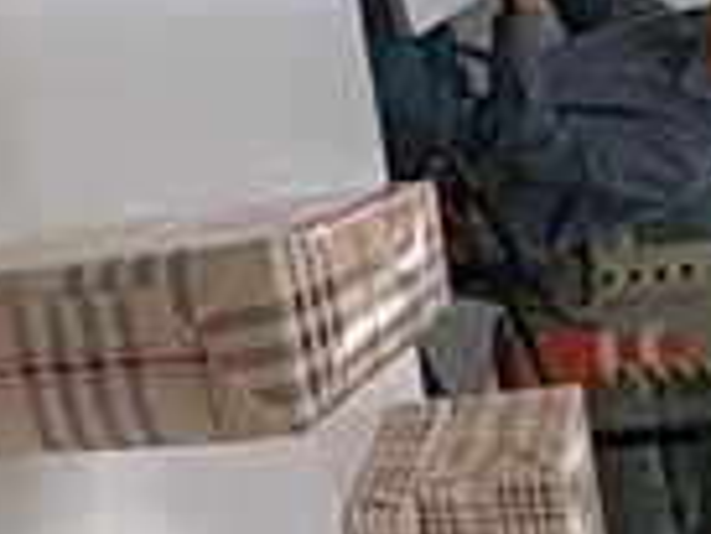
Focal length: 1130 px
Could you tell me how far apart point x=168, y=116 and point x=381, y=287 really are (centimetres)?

18.4 cm or so.

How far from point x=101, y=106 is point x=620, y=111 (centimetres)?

About 157.4 cm.

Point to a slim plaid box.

x=70, y=349

